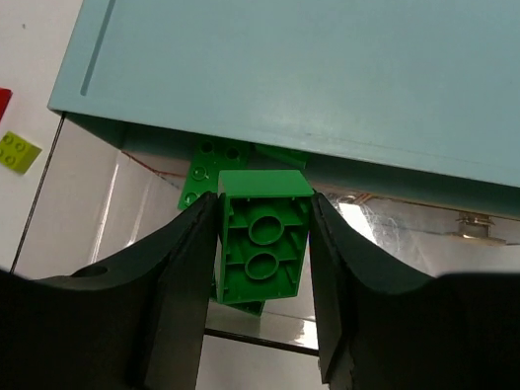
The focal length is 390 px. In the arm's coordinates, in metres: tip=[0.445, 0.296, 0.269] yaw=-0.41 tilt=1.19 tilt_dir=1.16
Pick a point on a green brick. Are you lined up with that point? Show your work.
Green brick: at (260, 257)
Spot straight below the gripper: (265, 201)
Error right in the picture ~ -0.001 m
Error up in the picture ~ -0.021 m
Picture right, in the arm's axes = (cos(yaw), sin(yaw)) = (cos(-0.41), sin(-0.41)) = (0.917, -0.399)
Picture up, in the arm's axes = (-sin(yaw), cos(yaw)) = (0.399, 0.917)
Move = error right * picture right + error up * picture up = -0.001 * (0.917, -0.399) + (-0.021) * (0.399, 0.917) = (-0.009, -0.019) m
Target = tip + move = (0.445, 0.296) + (-0.009, -0.019) = (0.436, 0.277) m
Length of the move = sqrt((-0.009)**2 + (-0.019)**2) = 0.021 m
Lined up (within 0.02 m)? 0.021 >= 0.02, so no
